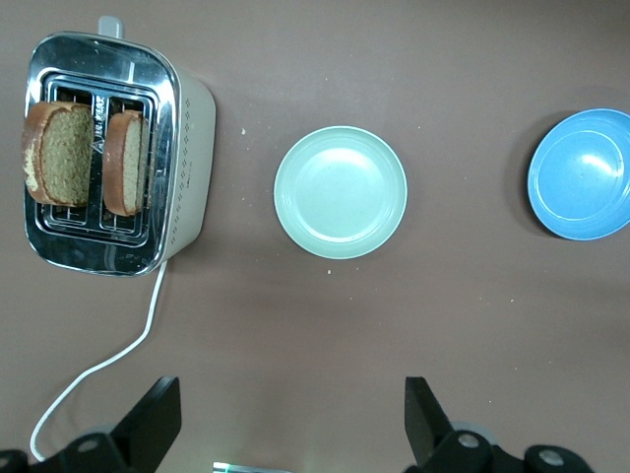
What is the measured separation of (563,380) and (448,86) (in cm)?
55.1

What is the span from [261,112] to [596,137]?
20.20 inches

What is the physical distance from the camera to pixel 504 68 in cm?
56.5

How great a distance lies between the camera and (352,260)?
61.7 cm

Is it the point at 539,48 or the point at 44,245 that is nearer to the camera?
the point at 44,245

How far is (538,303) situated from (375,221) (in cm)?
32.0

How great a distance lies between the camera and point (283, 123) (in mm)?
569

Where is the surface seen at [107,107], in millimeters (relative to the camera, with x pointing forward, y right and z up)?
(387, -215, 136)

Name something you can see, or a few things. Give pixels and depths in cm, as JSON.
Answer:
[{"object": "toaster", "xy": [188, 118], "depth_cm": 43.0}, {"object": "blue plate", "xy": [584, 174], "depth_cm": 59.4}, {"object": "mint-green plate", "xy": [340, 192], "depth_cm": 58.7}]

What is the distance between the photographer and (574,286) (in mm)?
640

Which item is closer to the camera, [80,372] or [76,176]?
[76,176]

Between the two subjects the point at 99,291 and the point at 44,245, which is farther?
the point at 99,291

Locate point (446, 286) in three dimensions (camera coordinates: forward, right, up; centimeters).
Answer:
(63.2, 21.2, -7.5)

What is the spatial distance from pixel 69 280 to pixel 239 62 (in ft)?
1.424

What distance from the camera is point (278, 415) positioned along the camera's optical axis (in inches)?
26.38

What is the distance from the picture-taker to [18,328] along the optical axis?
2.038 feet

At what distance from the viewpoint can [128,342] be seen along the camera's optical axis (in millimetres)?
632

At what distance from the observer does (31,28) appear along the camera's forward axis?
0.532 m
